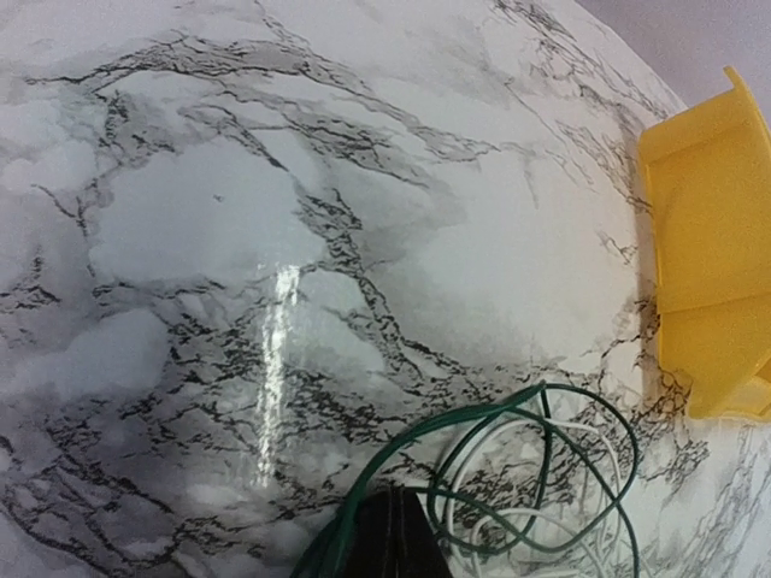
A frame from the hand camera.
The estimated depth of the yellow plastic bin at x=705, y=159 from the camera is 159 mm.
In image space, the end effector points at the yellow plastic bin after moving up.
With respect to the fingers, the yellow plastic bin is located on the right.
